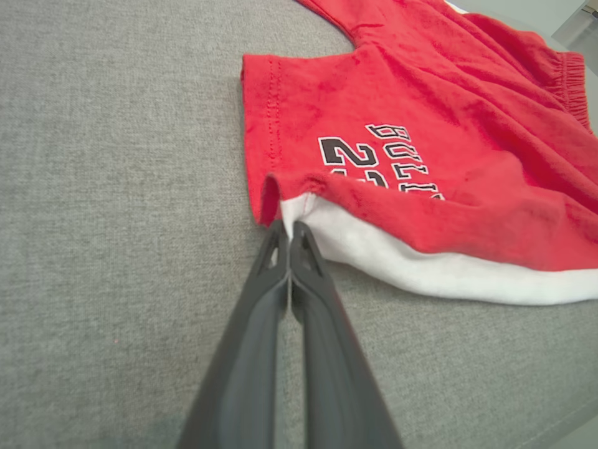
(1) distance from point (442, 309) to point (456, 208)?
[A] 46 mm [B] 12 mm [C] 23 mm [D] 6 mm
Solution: [A] 46 mm
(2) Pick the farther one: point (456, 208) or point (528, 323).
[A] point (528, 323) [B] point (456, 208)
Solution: [A] point (528, 323)
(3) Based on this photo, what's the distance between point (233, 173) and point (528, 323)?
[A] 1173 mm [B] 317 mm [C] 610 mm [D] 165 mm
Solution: [D] 165 mm
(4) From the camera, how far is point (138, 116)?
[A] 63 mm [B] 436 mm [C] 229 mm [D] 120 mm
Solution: [D] 120 mm
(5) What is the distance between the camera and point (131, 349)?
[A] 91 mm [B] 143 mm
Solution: [A] 91 mm
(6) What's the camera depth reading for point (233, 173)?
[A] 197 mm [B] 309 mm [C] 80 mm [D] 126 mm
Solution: [D] 126 mm
